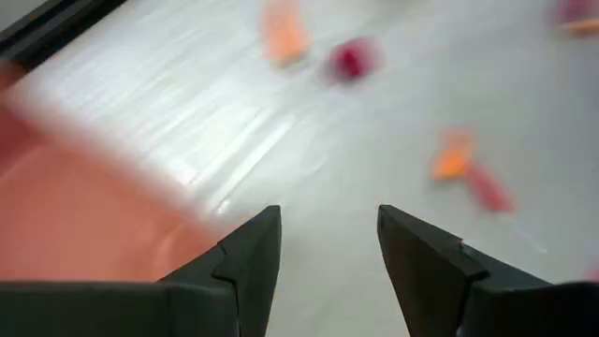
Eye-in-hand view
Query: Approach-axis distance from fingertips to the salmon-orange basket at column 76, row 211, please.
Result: 9.5 cm.
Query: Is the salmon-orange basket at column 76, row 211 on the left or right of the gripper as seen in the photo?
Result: Left.
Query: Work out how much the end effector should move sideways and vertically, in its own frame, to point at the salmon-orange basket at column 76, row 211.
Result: Left: 17.2 cm; down: 4.4 cm.
